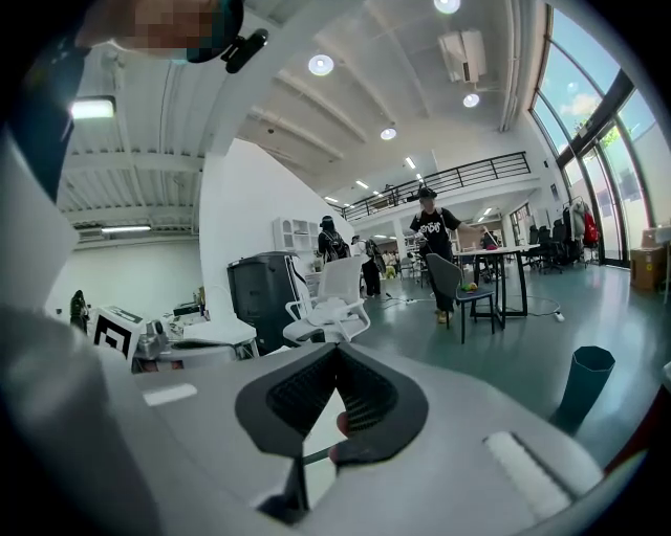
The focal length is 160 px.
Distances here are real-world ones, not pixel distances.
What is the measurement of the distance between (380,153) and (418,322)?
6.387 m

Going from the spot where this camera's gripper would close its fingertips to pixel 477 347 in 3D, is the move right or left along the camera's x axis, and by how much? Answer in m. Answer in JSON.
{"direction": "right", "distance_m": 1.130}

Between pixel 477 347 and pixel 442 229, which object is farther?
pixel 442 229

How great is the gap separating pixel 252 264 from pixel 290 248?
61.75 inches

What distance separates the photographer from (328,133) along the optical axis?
5.032m

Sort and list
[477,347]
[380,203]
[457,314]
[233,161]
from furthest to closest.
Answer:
[380,203] > [233,161] > [457,314] > [477,347]

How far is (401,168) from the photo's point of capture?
6.128m

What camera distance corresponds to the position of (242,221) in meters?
2.291

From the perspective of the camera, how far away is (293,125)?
14.136 feet

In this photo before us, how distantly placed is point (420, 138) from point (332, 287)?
6.392m

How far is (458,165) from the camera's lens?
155.61 inches

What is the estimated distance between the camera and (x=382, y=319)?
2.084m

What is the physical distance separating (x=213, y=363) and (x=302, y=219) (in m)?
3.497

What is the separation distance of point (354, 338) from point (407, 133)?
22.325ft

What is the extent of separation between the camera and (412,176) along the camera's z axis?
664.5cm

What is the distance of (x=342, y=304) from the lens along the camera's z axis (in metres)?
1.092

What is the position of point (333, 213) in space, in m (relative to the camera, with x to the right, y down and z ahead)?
(-0.122, -1.465, 4.324)

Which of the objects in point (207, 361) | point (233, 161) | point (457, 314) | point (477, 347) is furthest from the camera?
point (233, 161)

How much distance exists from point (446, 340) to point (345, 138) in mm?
7187

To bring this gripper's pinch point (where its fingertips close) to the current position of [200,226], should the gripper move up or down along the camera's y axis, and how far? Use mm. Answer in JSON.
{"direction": "up", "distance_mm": 436}

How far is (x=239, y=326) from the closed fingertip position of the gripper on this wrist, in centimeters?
121.8

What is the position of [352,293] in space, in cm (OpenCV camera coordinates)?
(10.1, 20.0, 108.8)

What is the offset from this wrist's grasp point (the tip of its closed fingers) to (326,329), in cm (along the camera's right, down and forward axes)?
(-6.4, 33.7, 81.0)

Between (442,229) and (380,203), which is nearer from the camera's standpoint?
(442,229)

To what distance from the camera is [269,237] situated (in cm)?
272.0

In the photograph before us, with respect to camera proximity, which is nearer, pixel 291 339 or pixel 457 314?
pixel 291 339

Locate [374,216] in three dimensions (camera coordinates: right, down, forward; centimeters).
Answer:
(141.7, -189.8, 590.9)
